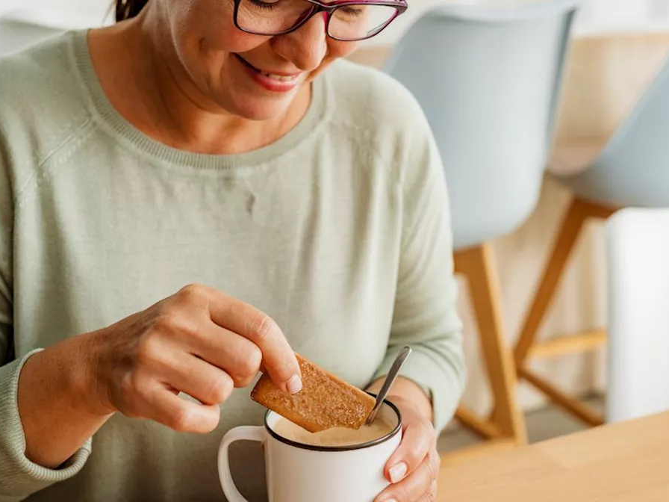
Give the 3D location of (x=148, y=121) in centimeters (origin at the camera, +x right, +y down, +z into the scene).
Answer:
(-18, -13, 94)

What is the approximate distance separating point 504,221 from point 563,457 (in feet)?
3.46

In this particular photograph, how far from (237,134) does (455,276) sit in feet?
4.39

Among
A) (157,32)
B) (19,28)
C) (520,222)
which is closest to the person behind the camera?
(157,32)

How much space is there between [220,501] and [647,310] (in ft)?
1.91

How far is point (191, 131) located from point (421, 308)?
31cm

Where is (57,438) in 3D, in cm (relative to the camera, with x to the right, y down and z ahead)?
(-22, 15, 76)

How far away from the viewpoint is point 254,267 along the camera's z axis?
0.96 meters

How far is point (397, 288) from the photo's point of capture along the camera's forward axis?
1052mm

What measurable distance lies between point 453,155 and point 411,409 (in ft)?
3.15

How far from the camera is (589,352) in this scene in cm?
267

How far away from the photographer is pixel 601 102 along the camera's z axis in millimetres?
2435

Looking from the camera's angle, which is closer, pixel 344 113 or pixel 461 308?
pixel 344 113

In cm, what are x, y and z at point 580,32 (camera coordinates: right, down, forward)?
(57, -51, 223)

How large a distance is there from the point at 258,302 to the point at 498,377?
1247mm

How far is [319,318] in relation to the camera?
38.5 inches

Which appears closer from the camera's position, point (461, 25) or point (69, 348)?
point (69, 348)

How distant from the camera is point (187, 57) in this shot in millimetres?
848

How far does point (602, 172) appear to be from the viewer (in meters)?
2.02

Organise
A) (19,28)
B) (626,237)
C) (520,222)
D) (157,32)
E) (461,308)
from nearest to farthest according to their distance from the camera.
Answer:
(157,32)
(626,237)
(19,28)
(520,222)
(461,308)

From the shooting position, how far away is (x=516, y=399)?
2278 millimetres

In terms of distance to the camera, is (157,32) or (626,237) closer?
(157,32)

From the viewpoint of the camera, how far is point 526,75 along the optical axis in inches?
68.7
